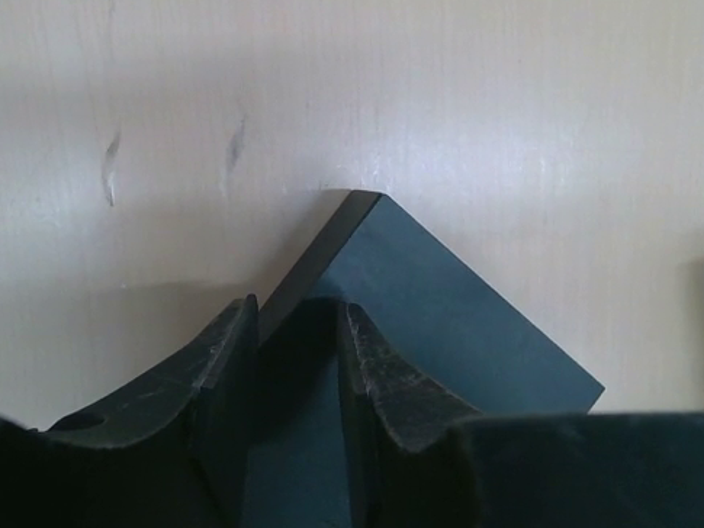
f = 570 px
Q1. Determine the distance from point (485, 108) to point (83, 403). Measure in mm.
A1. Approximately 151 mm.

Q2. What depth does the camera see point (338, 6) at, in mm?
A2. It's 163 mm away.

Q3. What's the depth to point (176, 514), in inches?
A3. It's 2.6 in away.

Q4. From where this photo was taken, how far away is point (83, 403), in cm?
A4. I'd say 15.8 cm.

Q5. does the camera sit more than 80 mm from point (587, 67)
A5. Yes

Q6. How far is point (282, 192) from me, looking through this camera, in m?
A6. Somewhere near 0.166 m.

